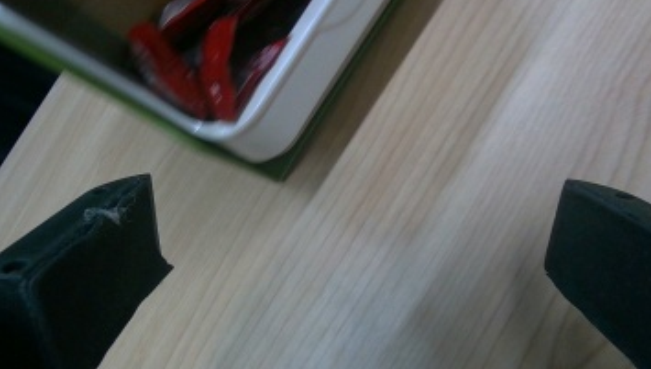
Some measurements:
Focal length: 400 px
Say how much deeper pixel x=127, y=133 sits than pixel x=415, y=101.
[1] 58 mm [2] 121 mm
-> 2
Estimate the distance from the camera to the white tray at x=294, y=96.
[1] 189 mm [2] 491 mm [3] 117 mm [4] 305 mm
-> 3
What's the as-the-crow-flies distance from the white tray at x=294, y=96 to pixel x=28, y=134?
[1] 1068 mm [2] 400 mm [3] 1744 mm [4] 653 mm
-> 2
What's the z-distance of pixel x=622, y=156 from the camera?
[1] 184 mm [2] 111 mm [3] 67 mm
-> 2
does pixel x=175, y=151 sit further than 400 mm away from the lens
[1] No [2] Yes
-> 1
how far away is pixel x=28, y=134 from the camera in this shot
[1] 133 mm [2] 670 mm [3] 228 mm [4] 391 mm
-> 4
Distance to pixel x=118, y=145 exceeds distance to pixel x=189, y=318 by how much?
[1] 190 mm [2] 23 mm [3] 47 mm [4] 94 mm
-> 4
